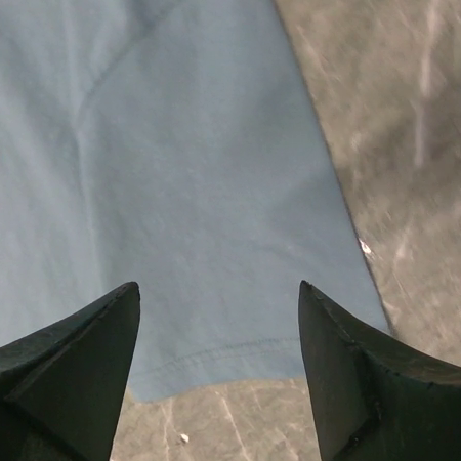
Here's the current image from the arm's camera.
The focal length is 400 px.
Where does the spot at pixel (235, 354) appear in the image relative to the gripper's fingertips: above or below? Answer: Below.
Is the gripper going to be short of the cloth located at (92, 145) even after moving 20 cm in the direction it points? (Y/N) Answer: N.
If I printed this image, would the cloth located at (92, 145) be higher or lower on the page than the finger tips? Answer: Higher.
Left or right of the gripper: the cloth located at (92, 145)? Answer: Left.
